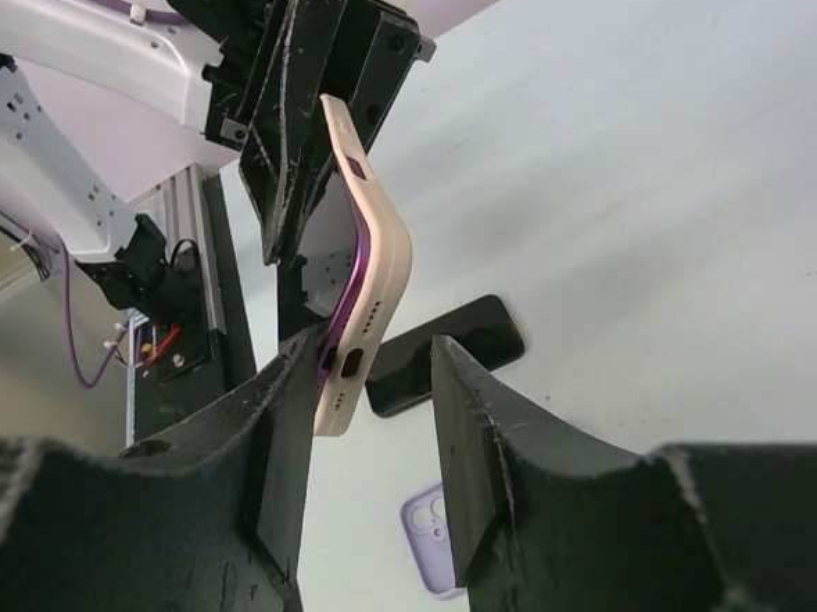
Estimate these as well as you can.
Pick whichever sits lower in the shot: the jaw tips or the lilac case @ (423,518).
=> The lilac case @ (423,518).
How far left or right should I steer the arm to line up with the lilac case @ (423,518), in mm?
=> 36mm right.
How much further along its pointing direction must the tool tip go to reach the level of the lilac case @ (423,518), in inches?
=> About 1.6in.
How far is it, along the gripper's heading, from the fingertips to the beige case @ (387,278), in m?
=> About 0.014m.
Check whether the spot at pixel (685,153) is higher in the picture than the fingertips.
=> Yes.
